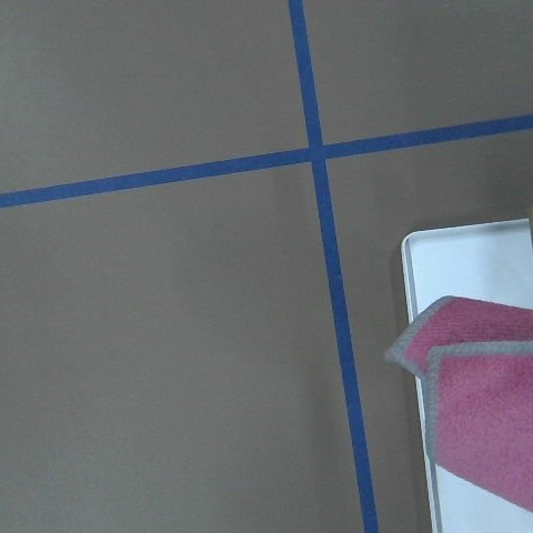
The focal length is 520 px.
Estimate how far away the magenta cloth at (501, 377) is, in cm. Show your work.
Physical size ~ 8.1 cm
Edge pixels: (501, 305), (501, 495)
Size in pixels = 495 - 305 = 190 px
Distance from the camera = focal length * physical size / size in pixels = 520 * 8.1 / 190 = 22.2 cm
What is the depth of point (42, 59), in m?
0.37
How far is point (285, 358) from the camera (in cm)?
36.6
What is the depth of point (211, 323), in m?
0.37
